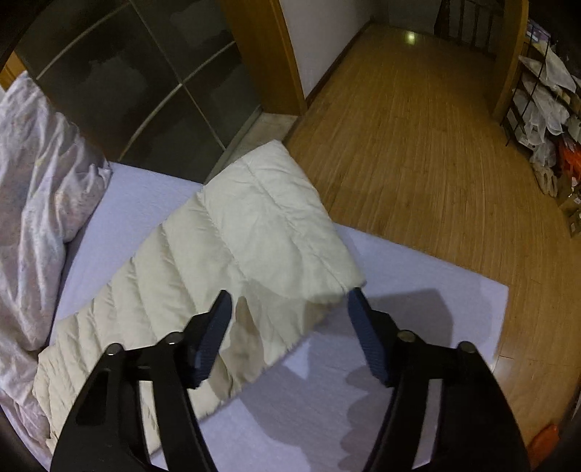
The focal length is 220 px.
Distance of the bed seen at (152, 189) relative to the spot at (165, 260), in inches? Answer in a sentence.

It's about 4.3 in.

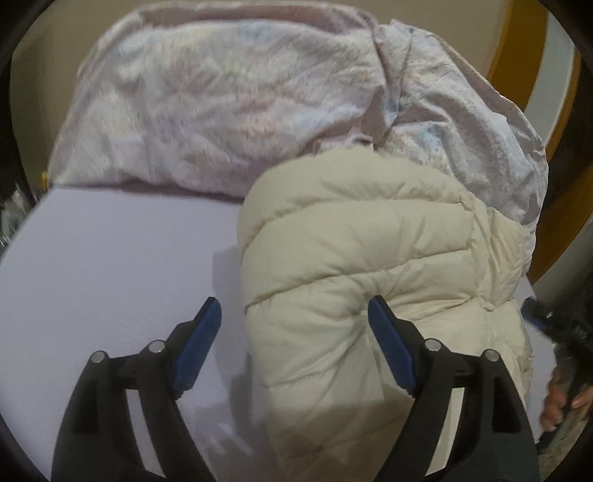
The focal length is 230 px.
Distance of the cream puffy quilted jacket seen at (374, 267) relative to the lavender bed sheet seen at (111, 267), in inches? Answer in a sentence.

It's about 9.7 in.

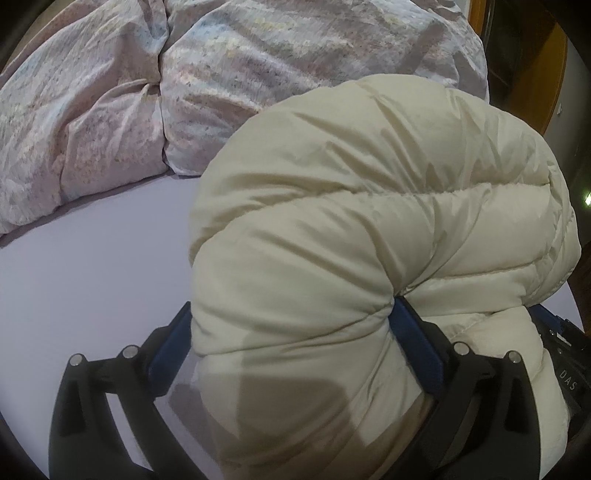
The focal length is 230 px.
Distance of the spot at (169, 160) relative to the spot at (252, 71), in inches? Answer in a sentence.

It's about 4.9 in.

